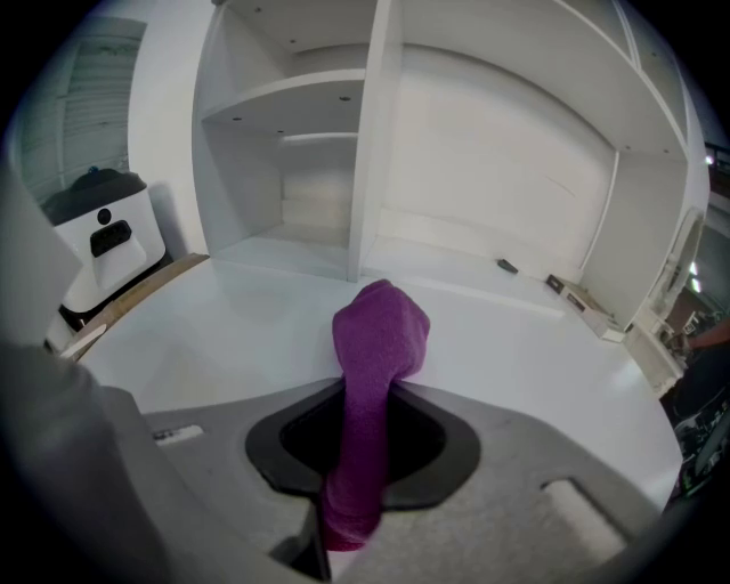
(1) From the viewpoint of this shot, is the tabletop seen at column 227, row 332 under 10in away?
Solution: Yes
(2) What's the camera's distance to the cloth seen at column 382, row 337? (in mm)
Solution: 86mm
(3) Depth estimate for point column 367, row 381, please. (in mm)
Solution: 75mm
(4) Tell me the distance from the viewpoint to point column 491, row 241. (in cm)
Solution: 36.6cm
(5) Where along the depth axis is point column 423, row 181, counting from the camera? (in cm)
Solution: 34.3cm
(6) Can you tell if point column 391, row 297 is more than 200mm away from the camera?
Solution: No
